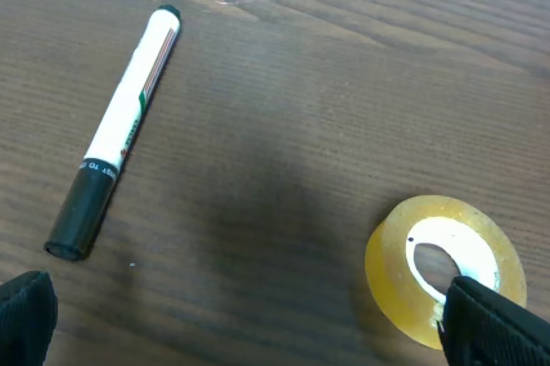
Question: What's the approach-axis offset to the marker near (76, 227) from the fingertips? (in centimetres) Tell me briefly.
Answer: 6 centimeters along the approach axis.

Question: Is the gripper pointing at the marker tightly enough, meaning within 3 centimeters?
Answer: nope

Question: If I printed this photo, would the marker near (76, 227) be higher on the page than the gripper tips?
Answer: Yep.

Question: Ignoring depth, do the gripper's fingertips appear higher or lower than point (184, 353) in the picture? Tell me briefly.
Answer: The gripper's fingertips are higher in the picture.

